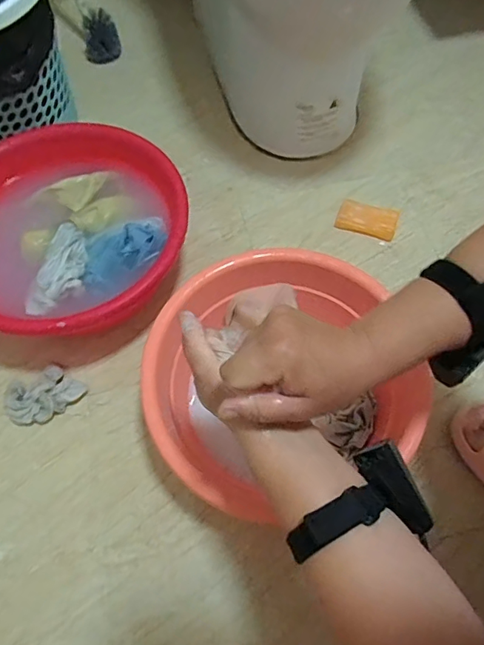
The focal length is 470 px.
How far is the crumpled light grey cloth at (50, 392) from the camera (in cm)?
67.6
